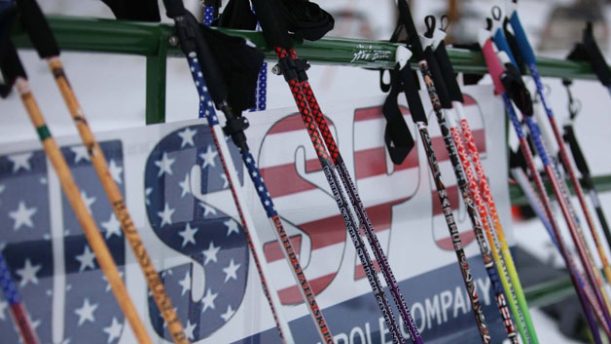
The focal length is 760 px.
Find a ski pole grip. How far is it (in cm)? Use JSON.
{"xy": [438, 79], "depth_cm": 147.4}
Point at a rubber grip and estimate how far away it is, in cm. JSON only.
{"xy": [449, 73], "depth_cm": 149.0}
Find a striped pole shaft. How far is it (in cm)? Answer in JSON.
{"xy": [480, 234], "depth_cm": 145.9}
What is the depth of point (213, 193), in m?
1.283
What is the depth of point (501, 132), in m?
1.725
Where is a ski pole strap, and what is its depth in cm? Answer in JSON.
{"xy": [396, 125], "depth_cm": 148.7}
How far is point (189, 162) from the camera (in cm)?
125.8
